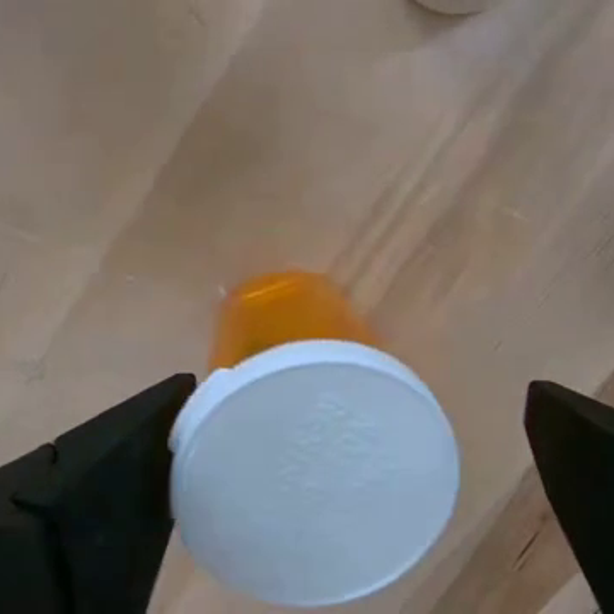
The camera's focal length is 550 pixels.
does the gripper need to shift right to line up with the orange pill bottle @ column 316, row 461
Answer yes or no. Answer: no
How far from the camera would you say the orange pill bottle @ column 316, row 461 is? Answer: 8.1 centimetres
